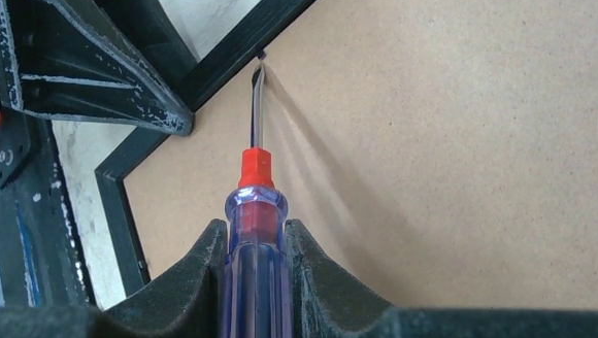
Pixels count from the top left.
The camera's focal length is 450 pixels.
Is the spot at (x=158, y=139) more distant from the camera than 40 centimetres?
no

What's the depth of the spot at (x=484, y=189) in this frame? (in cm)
The depth of the spot at (x=484, y=189) is 15.3 centimetres.

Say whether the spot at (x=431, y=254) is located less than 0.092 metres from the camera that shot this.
no

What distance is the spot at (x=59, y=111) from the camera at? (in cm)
Relative to the camera, the spot at (x=59, y=111) sits at a depth of 20.8 centimetres.

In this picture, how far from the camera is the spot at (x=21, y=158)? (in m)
The distance from the camera to the spot at (x=21, y=158) is 0.352 metres.

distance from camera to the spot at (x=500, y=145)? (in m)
From the viewpoint of this photo, the spot at (x=500, y=145) is 0.151 metres away.

